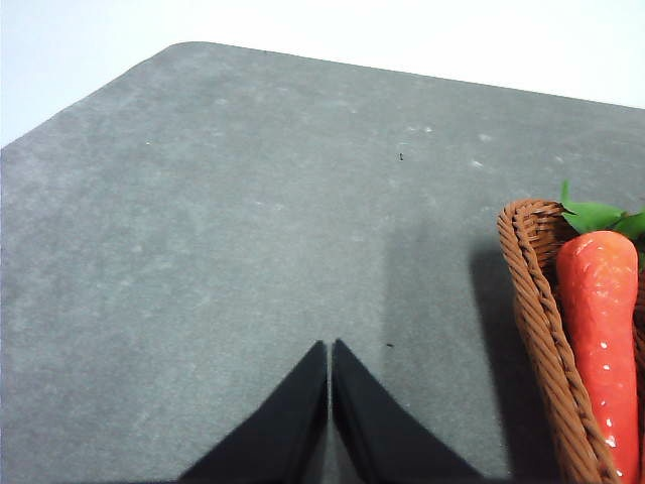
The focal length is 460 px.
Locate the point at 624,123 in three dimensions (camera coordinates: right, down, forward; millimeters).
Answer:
(396, -162, 631)

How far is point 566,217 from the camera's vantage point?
0.919 feet

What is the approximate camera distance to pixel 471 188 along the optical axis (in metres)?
0.438

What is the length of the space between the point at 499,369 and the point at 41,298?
0.273 meters

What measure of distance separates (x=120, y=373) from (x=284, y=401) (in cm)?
18.4

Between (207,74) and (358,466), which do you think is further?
(207,74)

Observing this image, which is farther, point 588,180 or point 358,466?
point 588,180

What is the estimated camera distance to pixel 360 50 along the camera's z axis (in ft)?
2.278

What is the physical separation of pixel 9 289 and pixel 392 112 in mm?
441

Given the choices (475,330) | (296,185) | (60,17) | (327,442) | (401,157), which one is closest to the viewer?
(327,442)

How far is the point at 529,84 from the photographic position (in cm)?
69.5

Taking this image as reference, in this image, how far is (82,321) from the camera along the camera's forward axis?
0.864 feet

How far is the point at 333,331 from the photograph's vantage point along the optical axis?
27.9 centimetres

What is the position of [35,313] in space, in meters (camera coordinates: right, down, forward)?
(-0.172, 0.041, 0.264)

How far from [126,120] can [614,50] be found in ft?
2.147

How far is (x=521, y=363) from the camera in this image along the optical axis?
0.903 feet

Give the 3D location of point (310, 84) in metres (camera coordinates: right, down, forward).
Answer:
(-0.033, -0.213, 0.620)

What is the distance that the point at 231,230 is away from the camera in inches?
13.63

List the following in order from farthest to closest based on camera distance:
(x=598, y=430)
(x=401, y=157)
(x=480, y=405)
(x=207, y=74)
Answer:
(x=207, y=74) > (x=401, y=157) > (x=480, y=405) > (x=598, y=430)

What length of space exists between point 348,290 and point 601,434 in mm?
170

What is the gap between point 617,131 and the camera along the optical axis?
23.68 inches

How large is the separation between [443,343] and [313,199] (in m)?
0.172

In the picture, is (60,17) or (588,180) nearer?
(588,180)
